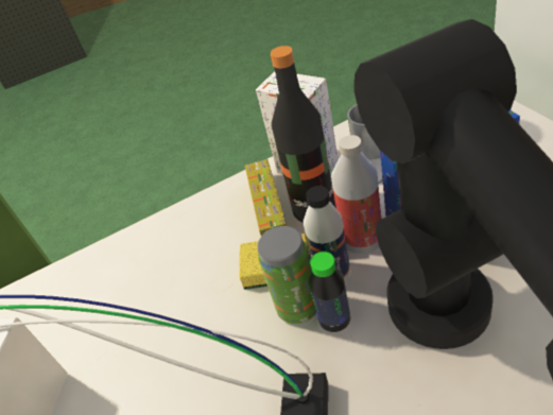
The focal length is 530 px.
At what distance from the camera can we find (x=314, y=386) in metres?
0.657

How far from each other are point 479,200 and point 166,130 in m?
2.091

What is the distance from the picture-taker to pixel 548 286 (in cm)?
41.8

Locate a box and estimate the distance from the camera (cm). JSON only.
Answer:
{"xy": [264, 196], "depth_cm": 90.7}

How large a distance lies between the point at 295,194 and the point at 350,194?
0.448 ft

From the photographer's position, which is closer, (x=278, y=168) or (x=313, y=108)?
(x=313, y=108)

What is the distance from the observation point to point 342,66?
2500mm

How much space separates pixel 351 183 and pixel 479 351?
0.888ft

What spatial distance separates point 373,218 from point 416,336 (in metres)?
0.181

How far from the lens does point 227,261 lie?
0.874 metres

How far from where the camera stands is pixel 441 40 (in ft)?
1.579

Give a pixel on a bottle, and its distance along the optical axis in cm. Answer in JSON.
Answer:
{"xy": [326, 229], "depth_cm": 71.1}

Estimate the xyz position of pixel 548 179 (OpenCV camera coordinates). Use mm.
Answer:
(218, -22, 426)

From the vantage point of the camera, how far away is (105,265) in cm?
92.3

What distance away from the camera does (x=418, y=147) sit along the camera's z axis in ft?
1.571

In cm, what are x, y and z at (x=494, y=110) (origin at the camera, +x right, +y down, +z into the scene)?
(18.8, -8.3, 45.7)

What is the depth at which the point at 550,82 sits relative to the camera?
3.559 feet

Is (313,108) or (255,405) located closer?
(255,405)
